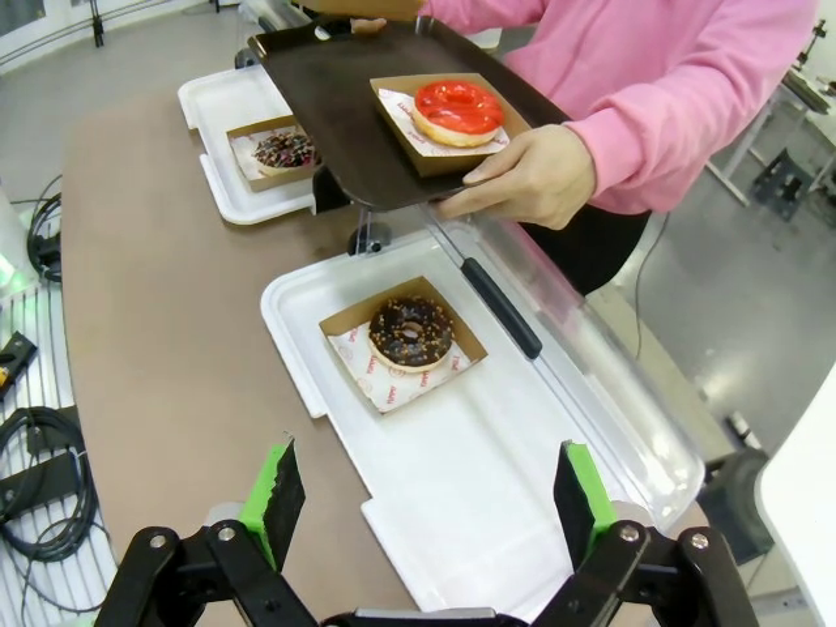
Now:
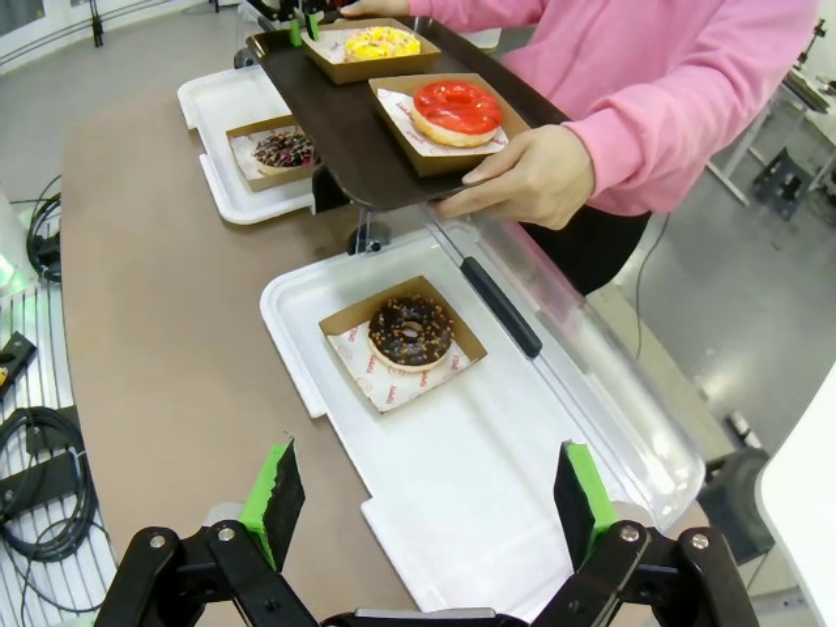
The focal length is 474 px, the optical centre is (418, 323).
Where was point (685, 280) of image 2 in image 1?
[685, 280]
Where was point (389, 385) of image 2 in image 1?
[390, 386]
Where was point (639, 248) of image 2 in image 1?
[638, 248]
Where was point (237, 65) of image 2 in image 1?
[237, 66]
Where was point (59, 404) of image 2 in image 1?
[60, 404]
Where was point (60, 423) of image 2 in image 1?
[61, 423]
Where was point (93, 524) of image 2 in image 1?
[93, 524]
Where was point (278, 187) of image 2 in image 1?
[279, 187]
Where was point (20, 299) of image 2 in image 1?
[20, 299]
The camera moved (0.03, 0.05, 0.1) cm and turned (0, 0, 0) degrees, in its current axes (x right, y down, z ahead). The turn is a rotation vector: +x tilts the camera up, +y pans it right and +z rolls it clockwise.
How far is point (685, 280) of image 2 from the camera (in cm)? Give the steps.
Same point in image 1: (685, 280)
Lens distortion: too large to triangulate
Estimated depth ≈ 207.4 cm
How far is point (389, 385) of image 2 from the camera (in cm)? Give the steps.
Same point in image 1: (390, 386)
Lens distortion: small
With the camera's turn undone = (390, 386) rotated by (0, 0, 0) degrees = (390, 386)
Disparity in x = 390 - 389 = 1 px, too small to triangulate
Estimated depth ≈ 50.4 cm
